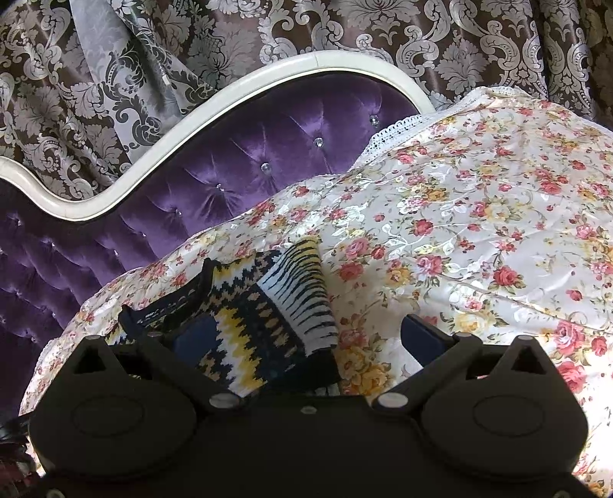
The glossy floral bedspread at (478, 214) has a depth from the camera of 24 centimetres.
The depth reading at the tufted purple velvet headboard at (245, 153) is 41 centimetres.
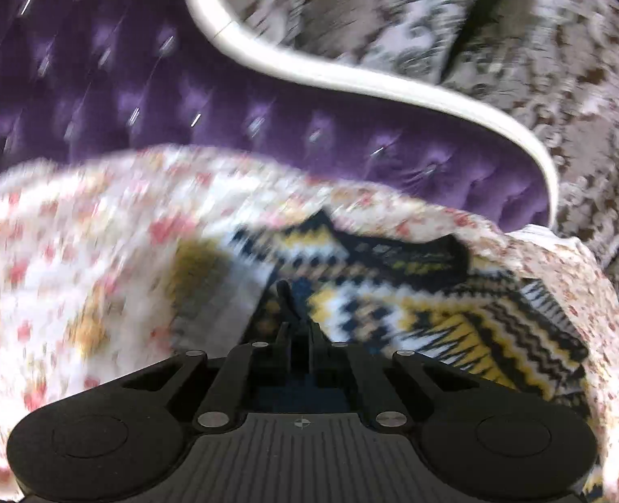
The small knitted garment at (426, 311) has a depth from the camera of 23 centimetres.
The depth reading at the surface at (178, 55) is 32 centimetres.
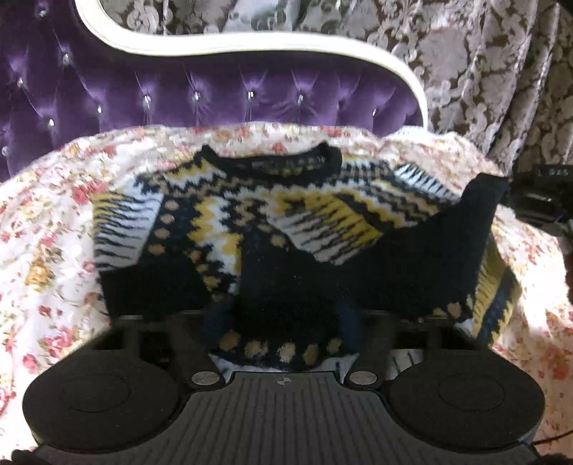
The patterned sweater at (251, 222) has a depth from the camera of 21 centimetres.
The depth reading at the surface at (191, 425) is 4 centimetres.
